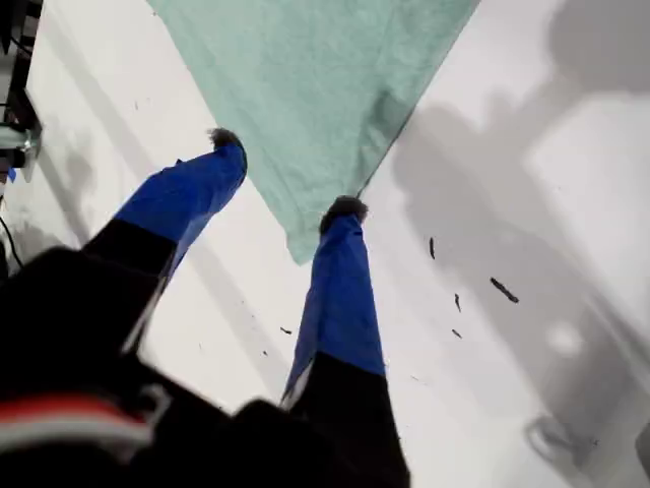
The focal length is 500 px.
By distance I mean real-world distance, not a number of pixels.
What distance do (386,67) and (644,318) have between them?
0.168m

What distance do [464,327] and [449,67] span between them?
0.130 metres

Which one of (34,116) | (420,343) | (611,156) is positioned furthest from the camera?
(34,116)

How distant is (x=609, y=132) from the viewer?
203 millimetres

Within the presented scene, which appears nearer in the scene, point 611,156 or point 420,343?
point 611,156

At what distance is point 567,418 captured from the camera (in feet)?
0.758

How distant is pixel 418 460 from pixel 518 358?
0.091 m

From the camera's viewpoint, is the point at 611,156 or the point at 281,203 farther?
the point at 281,203

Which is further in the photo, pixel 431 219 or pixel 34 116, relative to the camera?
pixel 34 116

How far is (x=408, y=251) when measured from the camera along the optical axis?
0.271 metres

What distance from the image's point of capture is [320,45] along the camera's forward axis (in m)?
0.286

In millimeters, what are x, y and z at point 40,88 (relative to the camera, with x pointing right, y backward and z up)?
(-301, -539, 167)

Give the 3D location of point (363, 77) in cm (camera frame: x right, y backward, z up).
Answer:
(2.3, -27.3, 9.1)

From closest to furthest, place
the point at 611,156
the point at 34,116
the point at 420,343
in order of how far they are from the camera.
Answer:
the point at 611,156 → the point at 420,343 → the point at 34,116

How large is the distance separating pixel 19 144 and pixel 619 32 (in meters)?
0.590

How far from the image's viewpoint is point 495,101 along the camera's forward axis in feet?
0.755

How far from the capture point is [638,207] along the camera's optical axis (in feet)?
0.659

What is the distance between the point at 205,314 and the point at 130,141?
16.6 cm

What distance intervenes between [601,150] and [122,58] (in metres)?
0.375

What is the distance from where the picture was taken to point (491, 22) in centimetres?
22.6

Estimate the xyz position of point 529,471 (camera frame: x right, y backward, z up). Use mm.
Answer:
(102, -246, -111)

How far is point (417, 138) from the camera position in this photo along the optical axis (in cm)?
25.8

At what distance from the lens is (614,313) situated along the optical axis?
212mm
